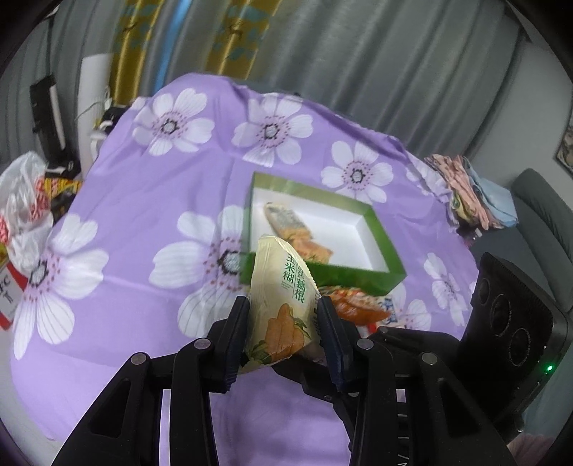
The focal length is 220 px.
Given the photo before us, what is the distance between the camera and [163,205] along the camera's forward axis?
1.104 feet

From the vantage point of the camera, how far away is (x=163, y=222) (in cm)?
31.5

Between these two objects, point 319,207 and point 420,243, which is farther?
point 420,243

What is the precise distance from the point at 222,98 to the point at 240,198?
0.322m

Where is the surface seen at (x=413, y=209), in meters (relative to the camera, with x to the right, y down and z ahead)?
(0.437, -0.119, 0.649)

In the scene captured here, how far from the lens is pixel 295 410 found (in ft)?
0.651

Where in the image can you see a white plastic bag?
(22, 204)

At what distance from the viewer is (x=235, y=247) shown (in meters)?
0.343

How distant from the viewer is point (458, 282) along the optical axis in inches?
22.44

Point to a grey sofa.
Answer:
[544, 215]

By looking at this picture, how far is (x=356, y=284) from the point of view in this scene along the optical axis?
0.328m

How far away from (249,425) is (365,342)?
189 millimetres

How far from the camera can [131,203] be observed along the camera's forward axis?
0.310m

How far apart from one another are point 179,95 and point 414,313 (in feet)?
2.611

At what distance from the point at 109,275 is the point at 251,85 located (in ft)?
2.139

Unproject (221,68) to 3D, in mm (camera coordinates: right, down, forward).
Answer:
(-266, -749, 689)

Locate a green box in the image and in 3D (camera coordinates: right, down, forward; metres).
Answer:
(358, 274), at (0.109, 0.044, 0.309)

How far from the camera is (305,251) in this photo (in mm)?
347

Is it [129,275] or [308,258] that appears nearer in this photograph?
[129,275]

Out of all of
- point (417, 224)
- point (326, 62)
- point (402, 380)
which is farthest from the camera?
point (326, 62)

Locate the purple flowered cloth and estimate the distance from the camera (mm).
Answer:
[143, 201], 325 mm
